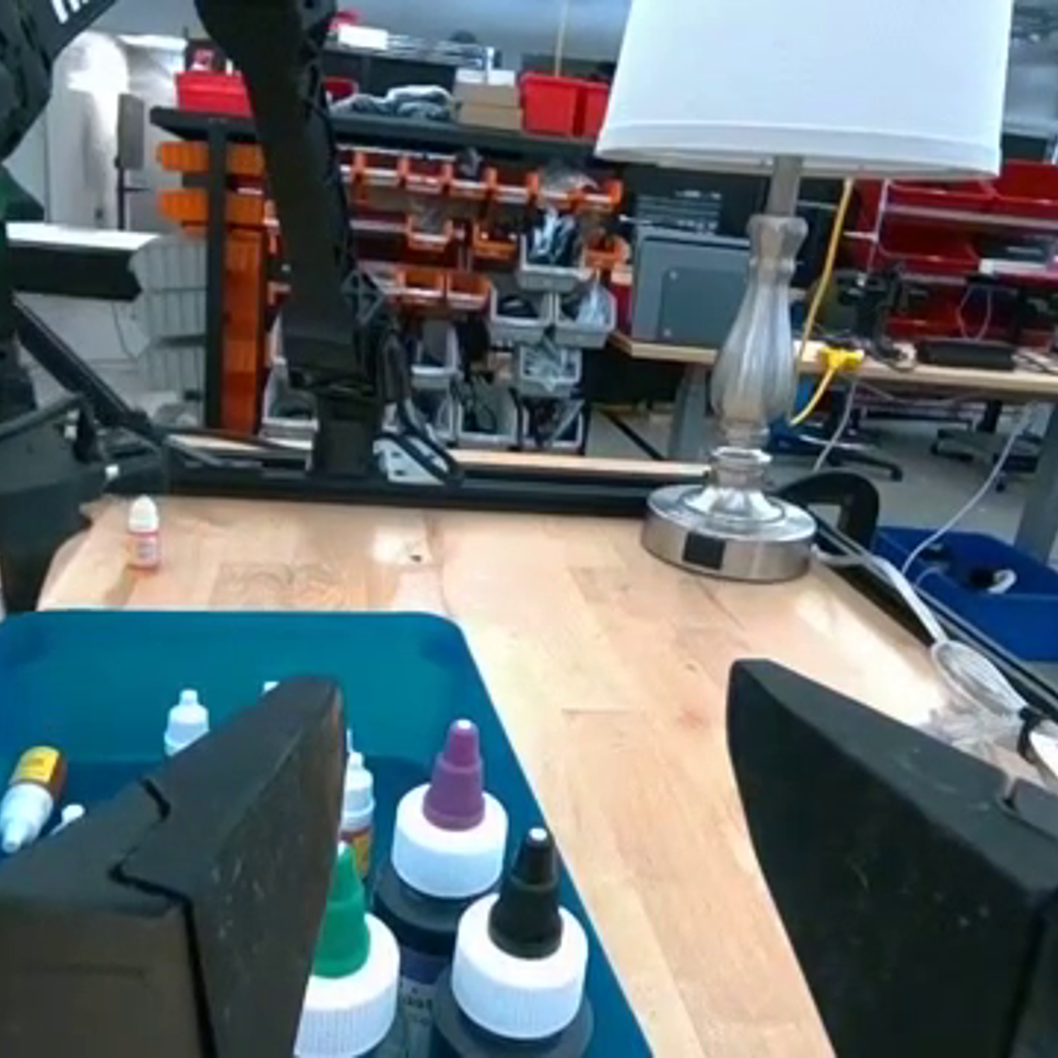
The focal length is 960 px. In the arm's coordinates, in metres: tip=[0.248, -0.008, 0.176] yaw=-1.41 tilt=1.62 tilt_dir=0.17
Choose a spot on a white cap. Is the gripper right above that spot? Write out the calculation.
White cap: pixel (518, 994)
Spot straight below the gripper: below the picture
Error right in the picture ≈ 0.011 m
Error up in the picture ≈ 0.053 m
Picture right, in the arm's axes = (cos(yaw), sin(yaw)) = (cos(-1.41), sin(-1.41)) = (0.160, -0.987)
Picture up, in the arm's axes = (-sin(yaw), cos(yaw)) = (0.987, 0.160)
Move = error right * picture right + error up * picture up = 0.011 * (0.160, -0.987) + 0.053 * (0.987, 0.160) = (0.054, -0.002) m
New position = tip + move = (0.248, -0.008) + (0.054, -0.002) = (0.302, -0.010) m
Distance to move = sqrt(0.054^2 + (-0.002)^2) = 0.054 m
Lined up (within 0.02 m)? 0.054 >= 0.02, so no
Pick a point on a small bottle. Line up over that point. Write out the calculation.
Small bottle: pixel (36, 783)
Spot straight below the gripper: below the picture
Error right in the picture ≈ -0.154 m
Error up in the picture ≈ 0.212 m
Picture right, in the arm's axes = (cos(yaw), sin(yaw)) = (cos(-1.41), sin(-1.41)) = (0.160, -0.987)
Picture up, in the arm's axes = (-sin(yaw), cos(yaw)) = (0.987, 0.160)
Move = error right * picture right + error up * picture up = -0.154 * (0.160, -0.987) + 0.212 * (0.987, 0.160) = (0.185, 0.186) m
New position = tip + move = (0.248, -0.008) + (0.185, 0.186) = (0.433, 0.178) m
Distance to move = sqrt(0.185^2 + 0.186^2) = 0.262 m
Lined up already (within 0.02 m)? 0.262 >= 0.02, so no
